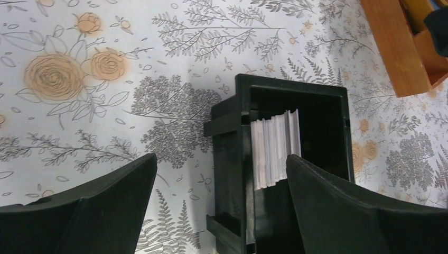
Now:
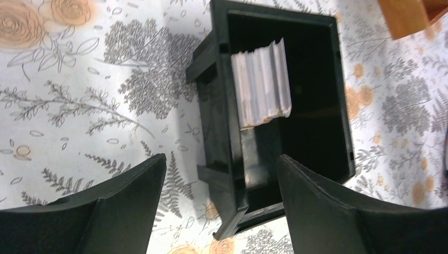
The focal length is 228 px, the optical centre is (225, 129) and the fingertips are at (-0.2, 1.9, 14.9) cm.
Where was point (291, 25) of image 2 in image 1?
[306, 95]
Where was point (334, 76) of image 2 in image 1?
[343, 142]
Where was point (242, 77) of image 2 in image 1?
[259, 143]
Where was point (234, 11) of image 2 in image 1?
[256, 85]
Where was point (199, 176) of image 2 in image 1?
[207, 226]
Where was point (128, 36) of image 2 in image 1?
[154, 90]
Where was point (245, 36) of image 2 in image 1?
[263, 102]
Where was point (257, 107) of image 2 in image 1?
[270, 170]
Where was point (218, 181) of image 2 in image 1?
[224, 236]
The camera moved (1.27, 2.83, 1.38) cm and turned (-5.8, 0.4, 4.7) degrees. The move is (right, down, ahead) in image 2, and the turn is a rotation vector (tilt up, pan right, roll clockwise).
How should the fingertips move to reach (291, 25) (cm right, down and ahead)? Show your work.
In image 1: (306, 95)
Lens distortion: small
Without the rotation = (306, 95) rotated by (5.8, -0.4, -4.7) degrees = (302, 64)
Parallax in y = 64 − 25 = 39 px
Pixels from centre = 64 − 129 = -65 px
Depth = (focal length × move down − pixels from centre × move ahead) ÷ parallax = (228 × 2.83 − (-65) × 1.38) ÷ 39 = (645.24 − (-89.7)) ÷ 39 = 734.94 ÷ 39 = 18.8 cm
Right of the camera = (x − centre x) × depth ÷ focal length = (291 − 225) × 18.8 ÷ 228 = 5.4 cm
Down from the camera = (y − centre y) × depth ÷ focal length = (25 − 129) × 18.8 ÷ 228 = -8.6 cm
From the fingertips = (right, down, depth) − fingertips = (5.4, -8.6, 18.8) − (-0.2, 1.9, 14.9) = (5.6, -10.5, 3.9) cm
Is that point where the fingertips would close? no
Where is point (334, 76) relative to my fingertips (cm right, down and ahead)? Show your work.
In image 1: (343, 142)
Lens distortion: small
Without the rotation = (343, 142) rotated by (5.8, -0.4, -4.7) degrees = (341, 109)
Parallax in y = 109 − 76 = 33 px
Pixels from centre = 109 − 129 = -20 px
Depth = (focal length × move down − pixels from centre × move ahead) ÷ parallax = (228 × 2.83 − (-20) × 1.38) ÷ 33 = (645.24 − (-27.6)) ÷ 33 = 672.84 ÷ 33 = 20.4 cm
Right of the camera ≈ 9.9 cm
Down from the camera ≈ -4.8 cm
From the fingertips = (right, down, depth) − fingertips = (9.9, -4.8, 20.4) − (-0.2, 1.9, 14.9) = (10.1, -6.7, 5.5) cm
Is that point where the fingertips would close? no
